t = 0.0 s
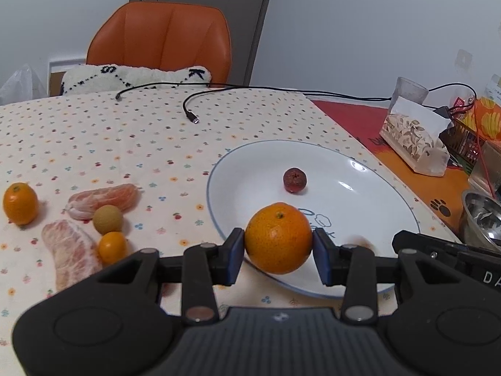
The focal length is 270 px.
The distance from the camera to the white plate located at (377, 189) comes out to 29.7 cm.
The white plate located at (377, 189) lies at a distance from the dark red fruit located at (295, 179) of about 9.7 cm.
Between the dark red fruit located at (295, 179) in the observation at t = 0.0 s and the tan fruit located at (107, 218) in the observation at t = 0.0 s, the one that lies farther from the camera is the dark red fruit.
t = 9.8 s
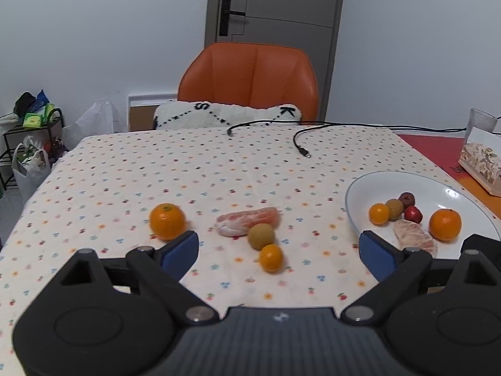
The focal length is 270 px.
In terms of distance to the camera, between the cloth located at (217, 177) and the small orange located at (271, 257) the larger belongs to the cloth.
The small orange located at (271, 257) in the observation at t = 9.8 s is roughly 2.3 cm across.
